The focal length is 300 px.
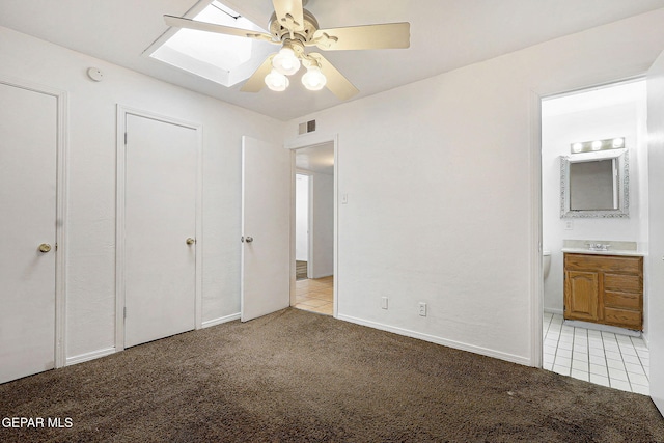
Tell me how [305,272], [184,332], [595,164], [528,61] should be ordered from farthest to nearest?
1. [305,272]
2. [595,164]
3. [184,332]
4. [528,61]

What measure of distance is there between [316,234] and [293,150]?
247 cm

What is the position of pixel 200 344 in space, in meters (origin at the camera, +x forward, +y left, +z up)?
(2.64, 1.16, -1.10)

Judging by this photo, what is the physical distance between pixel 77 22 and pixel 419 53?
7.76ft

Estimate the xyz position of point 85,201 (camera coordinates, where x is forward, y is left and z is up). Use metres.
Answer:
(2.31, 1.91, 0.15)

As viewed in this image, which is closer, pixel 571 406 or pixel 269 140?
pixel 571 406

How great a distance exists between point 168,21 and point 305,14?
0.66 metres

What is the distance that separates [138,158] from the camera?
2598 mm

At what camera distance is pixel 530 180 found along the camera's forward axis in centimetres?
223

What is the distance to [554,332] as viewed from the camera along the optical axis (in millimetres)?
3084

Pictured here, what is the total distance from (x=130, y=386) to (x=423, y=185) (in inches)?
107

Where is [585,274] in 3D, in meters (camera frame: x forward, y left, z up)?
(3.18, -2.70, -0.56)

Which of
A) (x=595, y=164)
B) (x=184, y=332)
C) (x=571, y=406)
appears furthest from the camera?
(x=595, y=164)

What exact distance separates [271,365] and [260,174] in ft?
6.61

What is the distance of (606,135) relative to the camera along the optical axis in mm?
3365

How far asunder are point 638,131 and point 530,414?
3.29 metres

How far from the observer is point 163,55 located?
2.41 m

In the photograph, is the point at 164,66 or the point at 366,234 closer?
the point at 164,66

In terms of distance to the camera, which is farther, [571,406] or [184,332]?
[184,332]

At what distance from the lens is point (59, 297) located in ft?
7.17

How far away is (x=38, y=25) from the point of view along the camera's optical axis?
6.46ft

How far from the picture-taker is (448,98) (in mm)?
2602

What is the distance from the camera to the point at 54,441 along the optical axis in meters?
1.48
